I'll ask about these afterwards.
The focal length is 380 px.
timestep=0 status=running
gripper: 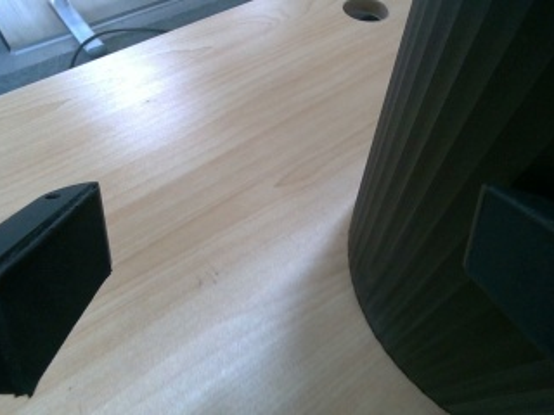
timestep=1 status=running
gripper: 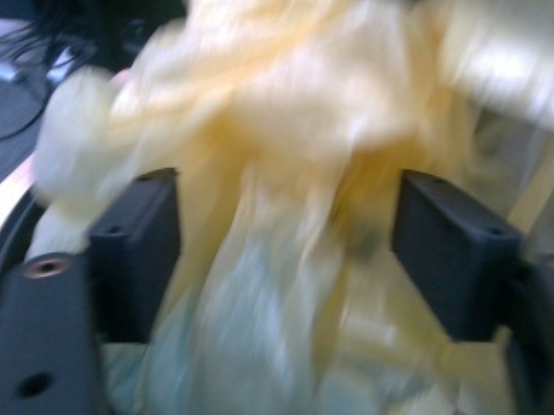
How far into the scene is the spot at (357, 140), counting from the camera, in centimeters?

About 10.8 cm.

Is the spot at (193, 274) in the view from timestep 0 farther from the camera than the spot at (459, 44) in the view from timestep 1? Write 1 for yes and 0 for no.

1

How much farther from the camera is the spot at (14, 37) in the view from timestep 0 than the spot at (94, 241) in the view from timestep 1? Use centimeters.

132.8 cm.

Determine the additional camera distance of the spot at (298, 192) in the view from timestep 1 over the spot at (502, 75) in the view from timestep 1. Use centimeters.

About 2.1 cm.

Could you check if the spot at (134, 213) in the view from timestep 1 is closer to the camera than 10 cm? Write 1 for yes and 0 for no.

1

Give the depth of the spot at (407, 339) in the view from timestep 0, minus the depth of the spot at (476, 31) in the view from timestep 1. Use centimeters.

8.0 cm.

